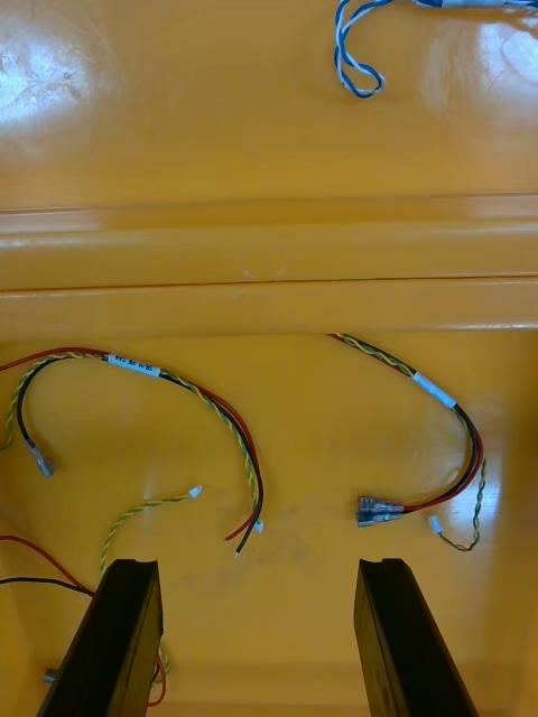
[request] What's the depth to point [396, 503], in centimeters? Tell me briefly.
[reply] The z-distance from the camera to point [396, 503] is 22.1 cm.
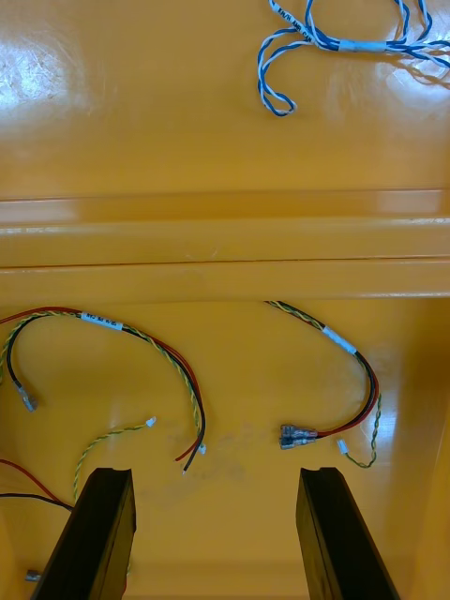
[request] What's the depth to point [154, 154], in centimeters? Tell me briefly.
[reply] The z-distance from the camera to point [154, 154] is 18.0 cm.
